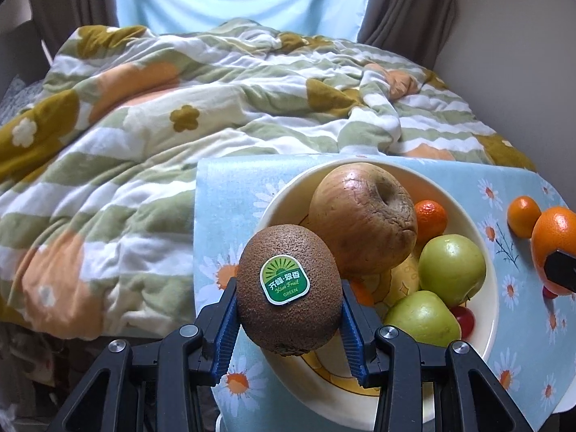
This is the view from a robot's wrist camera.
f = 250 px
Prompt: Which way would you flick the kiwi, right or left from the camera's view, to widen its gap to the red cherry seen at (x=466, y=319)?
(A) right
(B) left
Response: (B)

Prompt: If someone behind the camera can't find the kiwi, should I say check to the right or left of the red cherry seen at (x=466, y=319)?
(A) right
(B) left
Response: (B)

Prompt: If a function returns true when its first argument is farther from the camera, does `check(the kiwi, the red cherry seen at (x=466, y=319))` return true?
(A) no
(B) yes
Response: (A)

